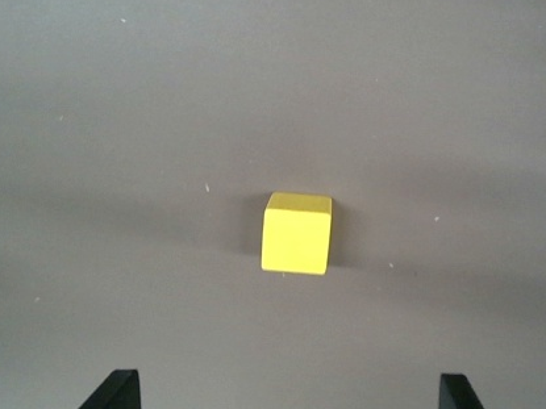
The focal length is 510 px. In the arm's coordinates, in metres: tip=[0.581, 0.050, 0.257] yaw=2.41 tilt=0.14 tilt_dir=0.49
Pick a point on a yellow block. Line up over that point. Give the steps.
Yellow block: at (296, 218)
Going straight down, the gripper lands at: (326, 199)
Error right in the image ~ -0.021 m
Error up in the image ~ -0.008 m
Image right, in the arm's axes = (cos(yaw), sin(yaw)) = (cos(2.41), sin(2.41)) = (-0.744, 0.668)
Image up, in the arm's axes = (-sin(yaw), cos(yaw)) = (-0.668, -0.744)
Move = error right * image right + error up * image up = -0.021 * (-0.744, 0.668) + (-0.008) * (-0.668, -0.744) = (0.021, -0.008) m
Target = tip + move = (0.581, 0.050) + (0.021, -0.008) = (0.602, 0.042) m
Distance to move = sqrt(0.021**2 + (-0.008)**2) = 0.022 m
Lined up to begin with (within 0.02 m)? 0.022 >= 0.02, so no
